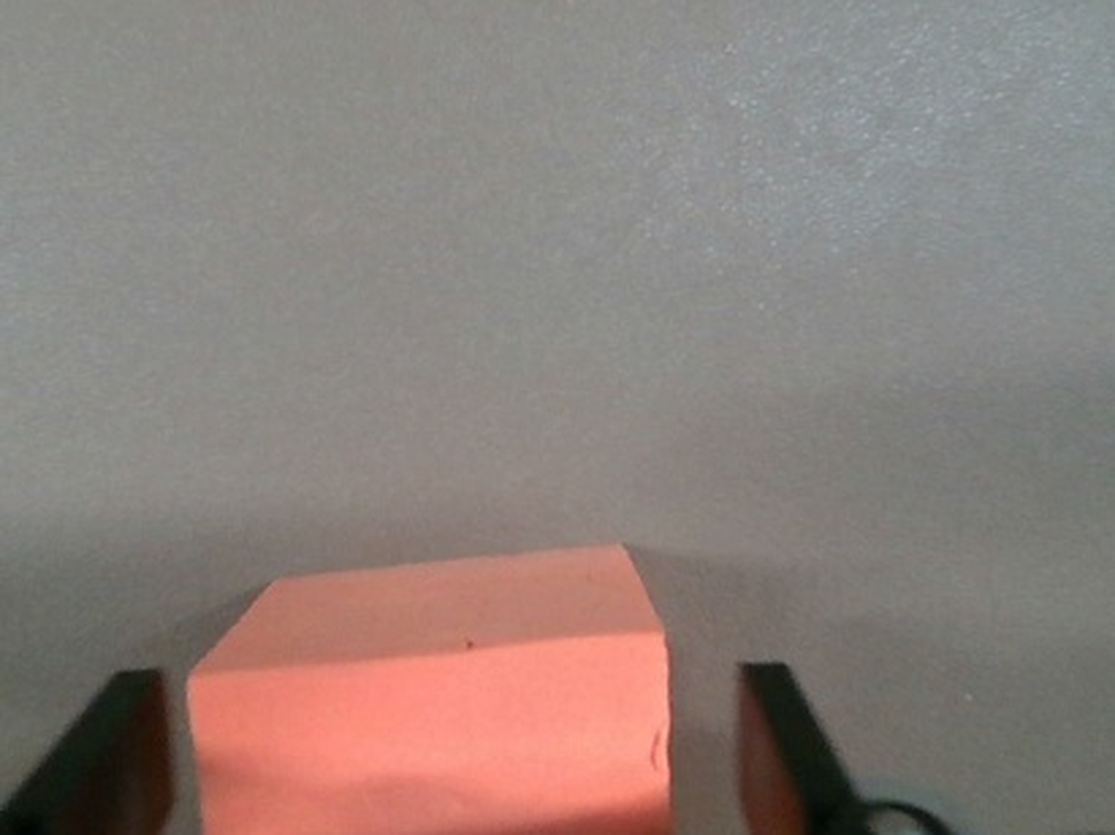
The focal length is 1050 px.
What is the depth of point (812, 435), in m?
0.190
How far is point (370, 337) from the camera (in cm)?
18.9
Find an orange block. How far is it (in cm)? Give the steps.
Pixel: (432, 768)
Opposite edges: (199, 779), (664, 747)
Apparent size = √((664 − 199)² + (779 − 747)²) = 466 px
True size ≈ 5.7 cm
Depth = focal length × true size / apparent size = 1050 × 5.7 / 466 = 12.8 cm
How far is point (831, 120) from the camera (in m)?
0.193
